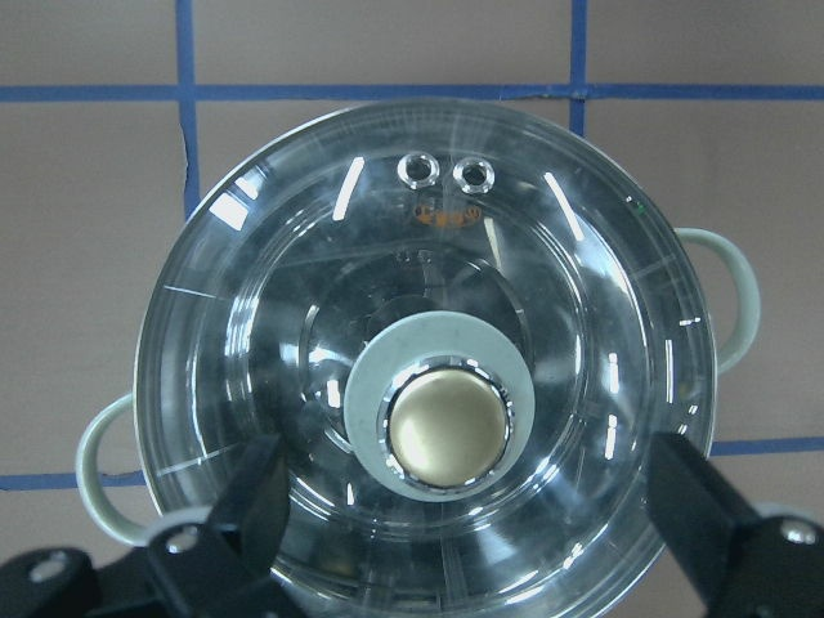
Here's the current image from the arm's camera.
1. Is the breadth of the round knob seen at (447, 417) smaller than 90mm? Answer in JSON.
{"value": true}
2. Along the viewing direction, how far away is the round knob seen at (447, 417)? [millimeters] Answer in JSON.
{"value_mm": 188}
